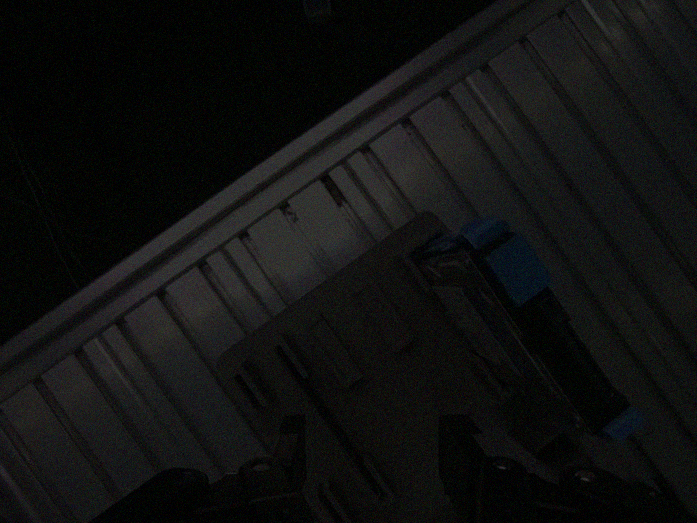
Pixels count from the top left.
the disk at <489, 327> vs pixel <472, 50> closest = the disk at <489, 327>
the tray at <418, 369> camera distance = 33.5cm
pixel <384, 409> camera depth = 33.4cm
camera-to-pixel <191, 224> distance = 34.3cm
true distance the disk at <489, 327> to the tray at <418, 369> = 11.7cm
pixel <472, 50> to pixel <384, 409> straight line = 29.7cm
